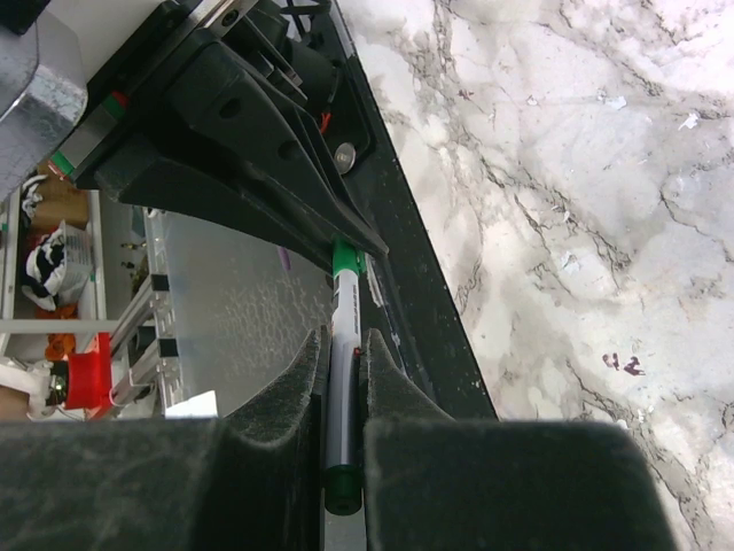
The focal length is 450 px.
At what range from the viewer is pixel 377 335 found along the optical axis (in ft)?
0.46

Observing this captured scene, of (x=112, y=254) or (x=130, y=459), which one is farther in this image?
(x=112, y=254)

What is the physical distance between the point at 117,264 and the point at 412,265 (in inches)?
88.61

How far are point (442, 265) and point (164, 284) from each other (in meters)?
0.58

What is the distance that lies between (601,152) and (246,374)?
449 mm

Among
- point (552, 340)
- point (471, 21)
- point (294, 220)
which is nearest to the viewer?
point (294, 220)

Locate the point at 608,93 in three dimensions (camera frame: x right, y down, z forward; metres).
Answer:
(0.140, -0.109, 0.262)

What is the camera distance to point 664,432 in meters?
0.23

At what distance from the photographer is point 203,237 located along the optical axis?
66.2 cm

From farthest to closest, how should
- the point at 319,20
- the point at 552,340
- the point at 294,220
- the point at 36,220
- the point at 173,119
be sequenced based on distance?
the point at 36,220 > the point at 319,20 > the point at 552,340 > the point at 294,220 > the point at 173,119

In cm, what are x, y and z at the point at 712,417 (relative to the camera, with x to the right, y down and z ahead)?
(16.7, 6.8, 21.7)

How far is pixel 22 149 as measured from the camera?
8.0 cm

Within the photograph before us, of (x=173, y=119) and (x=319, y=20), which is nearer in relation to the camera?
(x=173, y=119)

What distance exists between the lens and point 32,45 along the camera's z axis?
0.252 feet

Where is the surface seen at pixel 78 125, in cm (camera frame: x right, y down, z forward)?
(-8.3, -4.3, 12.6)

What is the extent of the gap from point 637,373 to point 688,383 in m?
0.02

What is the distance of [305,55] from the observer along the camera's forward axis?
1.346 feet

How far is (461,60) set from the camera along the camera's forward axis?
0.34 metres

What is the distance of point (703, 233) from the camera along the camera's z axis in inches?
8.83

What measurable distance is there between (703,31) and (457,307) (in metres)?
0.21

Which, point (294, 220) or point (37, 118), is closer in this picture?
point (37, 118)

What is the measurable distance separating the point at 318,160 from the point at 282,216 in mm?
31

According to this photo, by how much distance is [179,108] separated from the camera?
12.3 cm
